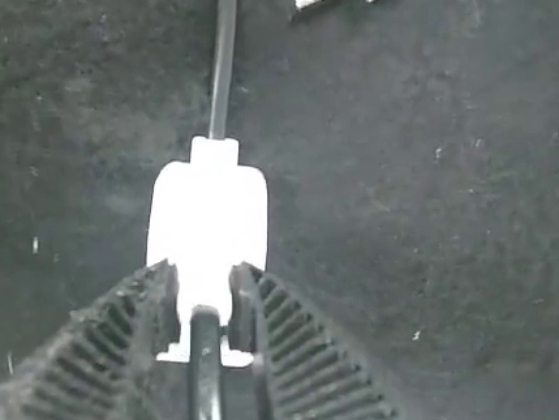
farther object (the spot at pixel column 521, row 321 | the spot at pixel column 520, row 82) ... spot at pixel column 521, row 321
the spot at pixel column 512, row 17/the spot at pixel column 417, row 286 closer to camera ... spot at pixel column 512, row 17
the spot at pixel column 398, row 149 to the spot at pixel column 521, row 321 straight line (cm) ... 6.2
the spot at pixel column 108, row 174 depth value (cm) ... 14.7
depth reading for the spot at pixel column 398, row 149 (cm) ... 14.7
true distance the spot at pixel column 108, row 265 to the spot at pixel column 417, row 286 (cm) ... 8.3
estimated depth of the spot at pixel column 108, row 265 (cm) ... 15.6
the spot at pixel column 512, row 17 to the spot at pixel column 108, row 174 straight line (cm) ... 10.2
